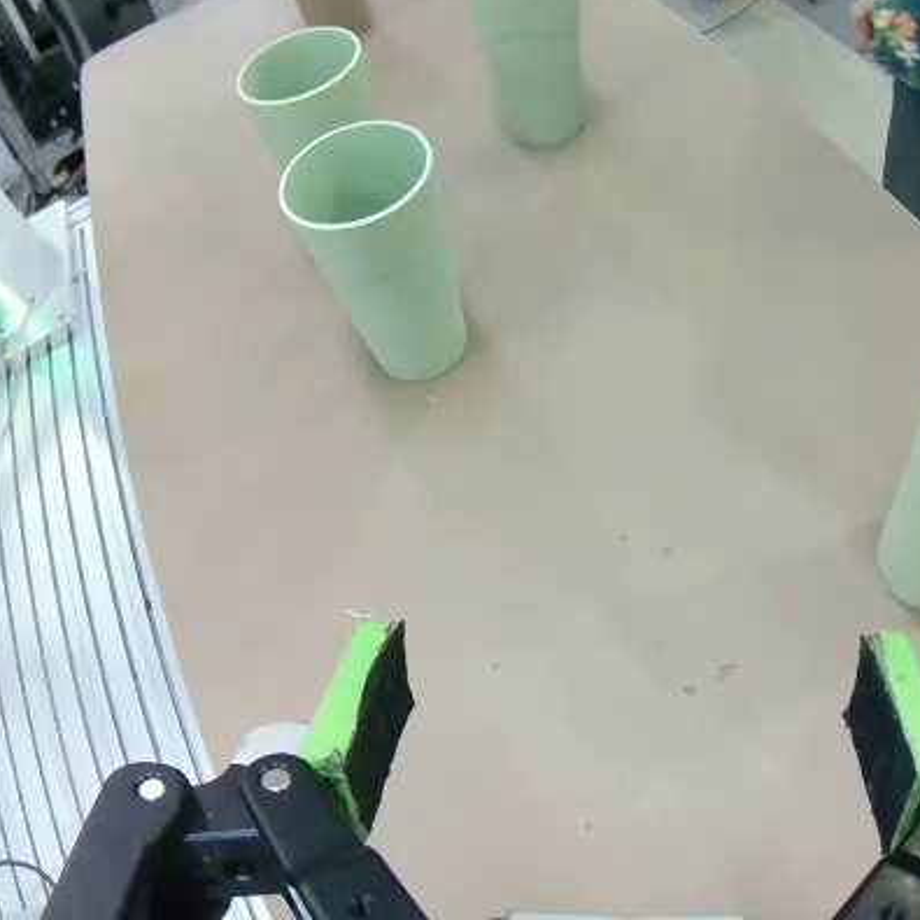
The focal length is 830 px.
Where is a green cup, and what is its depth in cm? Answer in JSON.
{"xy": [385, 227], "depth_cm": 42.3}
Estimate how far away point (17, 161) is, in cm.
207.3
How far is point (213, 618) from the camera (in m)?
0.472
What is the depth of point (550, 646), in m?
0.447
